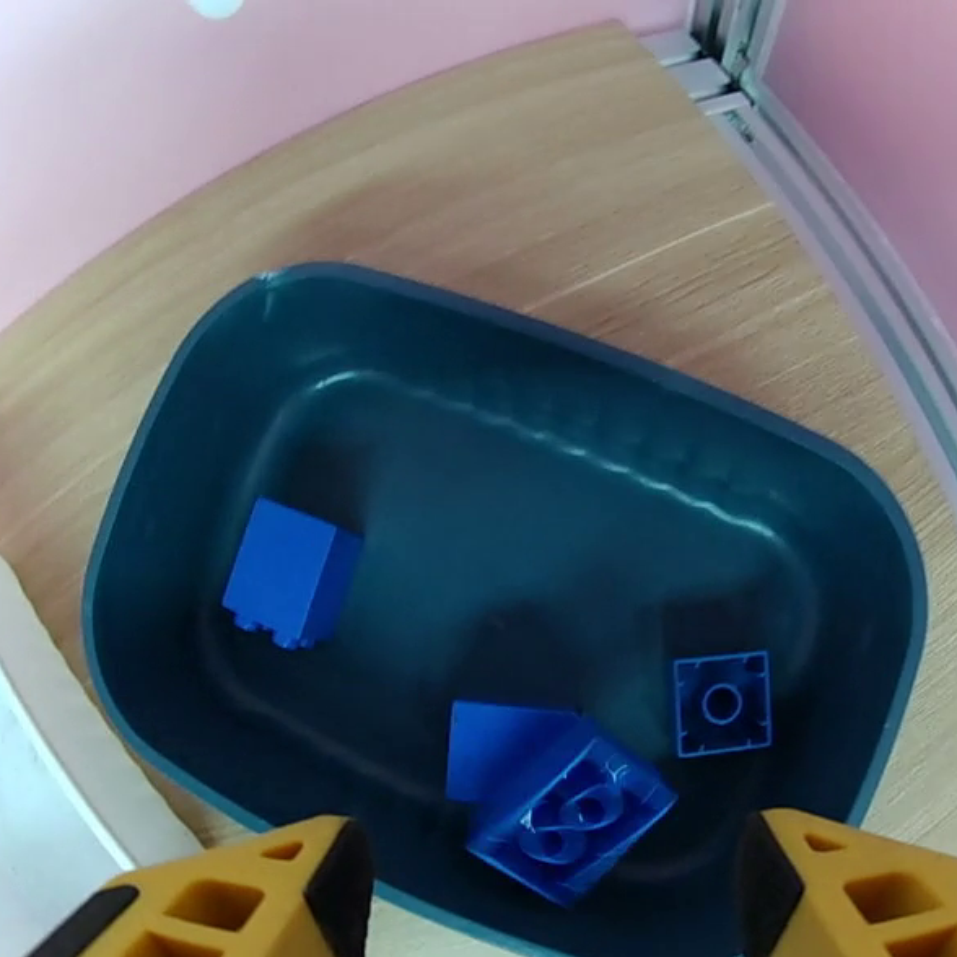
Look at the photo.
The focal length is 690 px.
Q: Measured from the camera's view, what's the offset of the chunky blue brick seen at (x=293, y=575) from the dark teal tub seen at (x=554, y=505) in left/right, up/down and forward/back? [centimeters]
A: left: 8.4 centimetres, down: 2.3 centimetres and back: 3.2 centimetres
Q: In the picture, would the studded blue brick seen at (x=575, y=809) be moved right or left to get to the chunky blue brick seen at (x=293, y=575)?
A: left
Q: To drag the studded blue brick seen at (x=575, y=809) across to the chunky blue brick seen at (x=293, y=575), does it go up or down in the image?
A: up
